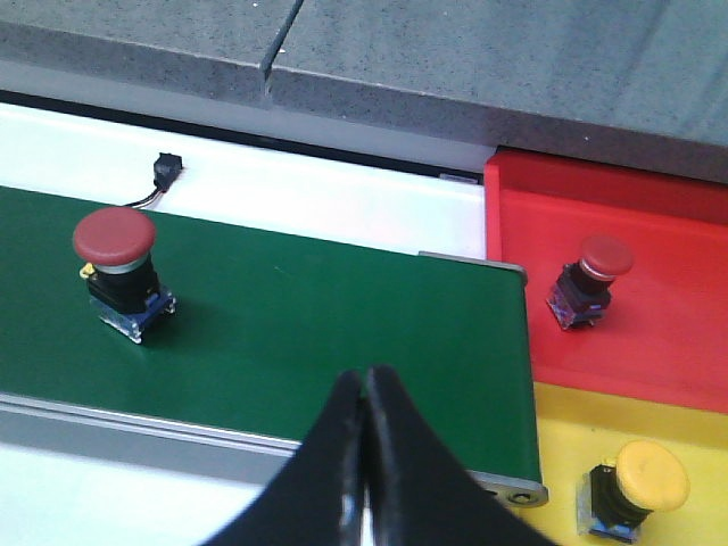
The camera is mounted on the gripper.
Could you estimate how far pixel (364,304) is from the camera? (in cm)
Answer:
35.3 cm.
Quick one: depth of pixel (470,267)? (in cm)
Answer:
38.0 cm.
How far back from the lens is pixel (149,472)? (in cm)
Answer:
34.0 cm.
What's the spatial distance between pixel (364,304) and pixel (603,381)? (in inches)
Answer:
6.6 in.
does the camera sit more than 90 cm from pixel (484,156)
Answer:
No.
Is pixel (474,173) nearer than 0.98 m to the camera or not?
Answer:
Yes.
